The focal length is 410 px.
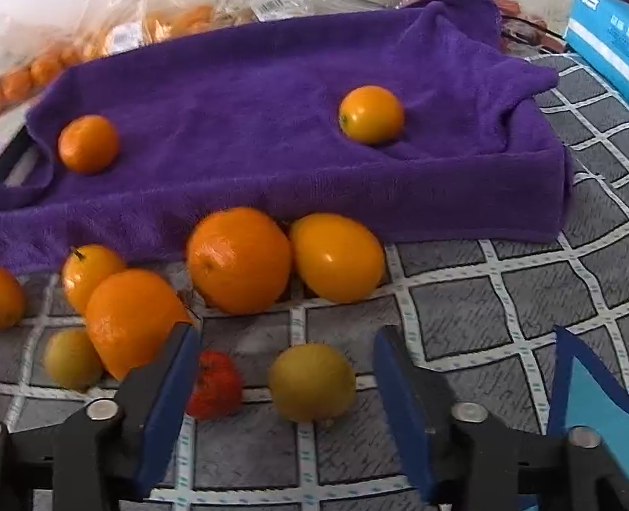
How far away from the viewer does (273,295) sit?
0.499ft

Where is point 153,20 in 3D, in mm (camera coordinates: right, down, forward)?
(-157, -231, 329)

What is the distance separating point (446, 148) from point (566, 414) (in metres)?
0.146

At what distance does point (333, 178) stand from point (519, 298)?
0.092m

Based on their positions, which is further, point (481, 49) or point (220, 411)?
point (481, 49)

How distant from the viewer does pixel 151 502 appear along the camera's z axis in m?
0.111

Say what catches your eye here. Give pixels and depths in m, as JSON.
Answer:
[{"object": "small red fruit", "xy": [215, 384], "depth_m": 0.124}, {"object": "purple towel", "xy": [277, 149], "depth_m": 0.222}, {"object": "yellow-green fruit", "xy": [311, 381], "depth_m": 0.121}]

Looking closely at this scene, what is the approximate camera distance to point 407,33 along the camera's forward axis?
10.92 inches

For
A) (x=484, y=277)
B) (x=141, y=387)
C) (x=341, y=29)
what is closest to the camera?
(x=141, y=387)

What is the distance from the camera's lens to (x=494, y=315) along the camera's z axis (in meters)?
0.148

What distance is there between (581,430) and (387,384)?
2.02 inches

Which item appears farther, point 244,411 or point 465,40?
point 465,40

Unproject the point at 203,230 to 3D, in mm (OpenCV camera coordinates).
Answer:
(-42, -9, 149)

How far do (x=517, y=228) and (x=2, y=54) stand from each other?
1.646 feet

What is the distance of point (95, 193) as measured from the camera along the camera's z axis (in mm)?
216

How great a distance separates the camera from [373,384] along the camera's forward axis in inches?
5.43

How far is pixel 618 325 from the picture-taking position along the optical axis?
132 mm

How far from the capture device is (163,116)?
0.263m
